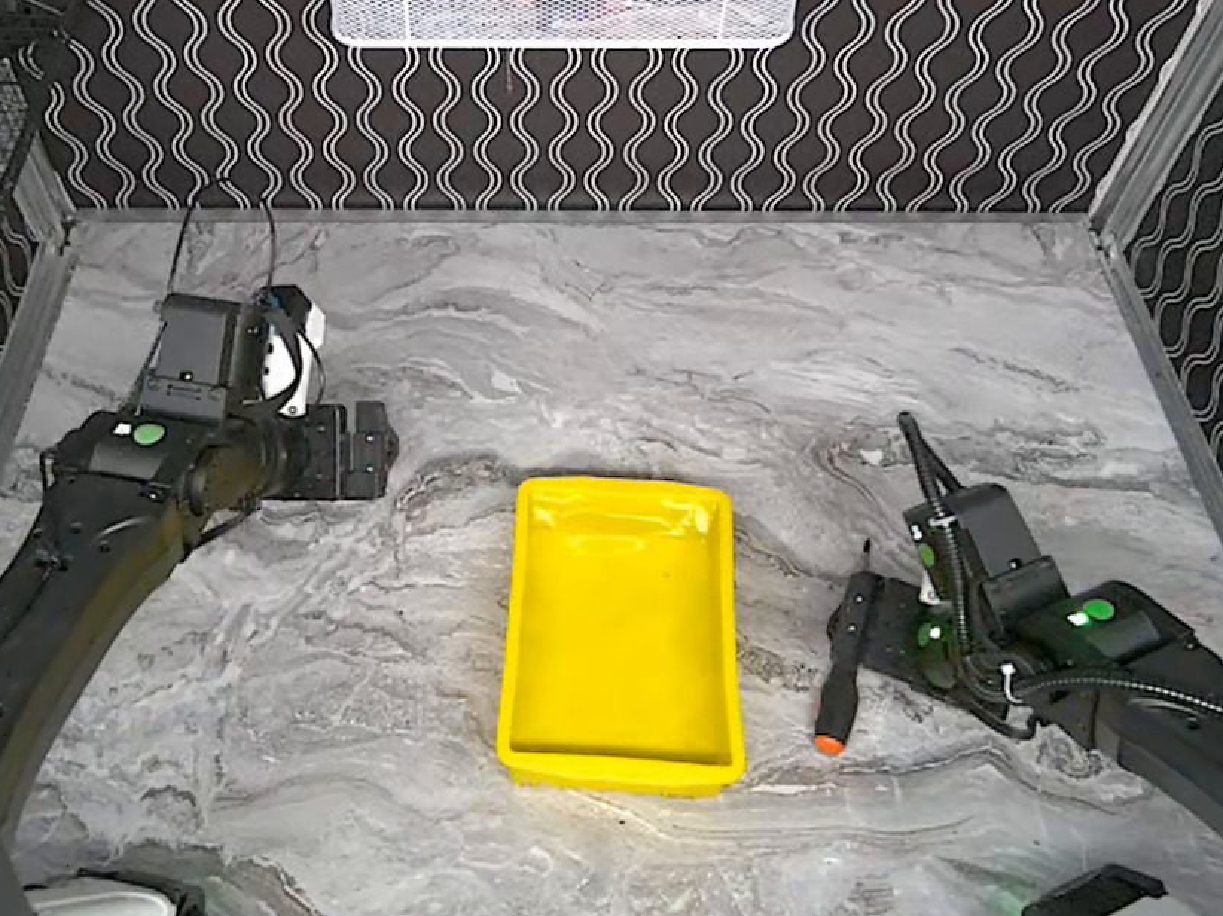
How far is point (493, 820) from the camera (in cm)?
83.6
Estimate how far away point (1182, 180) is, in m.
1.15
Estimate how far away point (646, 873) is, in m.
0.81
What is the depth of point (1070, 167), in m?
1.22
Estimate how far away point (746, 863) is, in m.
0.82
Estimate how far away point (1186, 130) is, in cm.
113.5
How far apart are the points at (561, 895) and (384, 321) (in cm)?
56.2
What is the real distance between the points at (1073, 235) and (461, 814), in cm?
89.1
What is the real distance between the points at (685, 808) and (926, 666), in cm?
22.6
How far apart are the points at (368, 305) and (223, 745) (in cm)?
45.8
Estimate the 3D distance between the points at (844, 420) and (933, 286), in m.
0.21
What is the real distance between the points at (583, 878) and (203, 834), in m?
0.29
